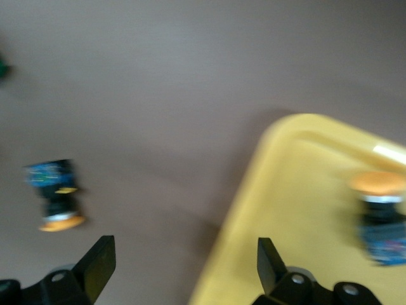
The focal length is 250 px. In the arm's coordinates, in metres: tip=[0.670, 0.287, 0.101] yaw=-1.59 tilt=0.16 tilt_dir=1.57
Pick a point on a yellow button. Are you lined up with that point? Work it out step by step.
Yellow button: at (381, 209)
Where the gripper would land: (209, 197)
Error right in the image ~ 0.156 m
Error up in the image ~ 0.003 m
Image right, in the arm's axes = (cos(yaw), sin(yaw)) = (cos(-1.59), sin(-1.59)) = (-0.019, -1.000)
Image up, in the arm's axes = (-sin(yaw), cos(yaw)) = (1.000, -0.019)
Move = error right * image right + error up * image up = 0.156 * (-0.019, -1.000) + 0.003 * (1.000, -0.019) = (0.000, -0.156) m
New position = tip + move = (0.670, 0.287) + (0.000, -0.156) = (0.670, 0.131) m
Distance to move = sqrt(0.000**2 + (-0.156)**2) = 0.156 m
Lined up (within 0.02 m)? 0.156 >= 0.02, so no
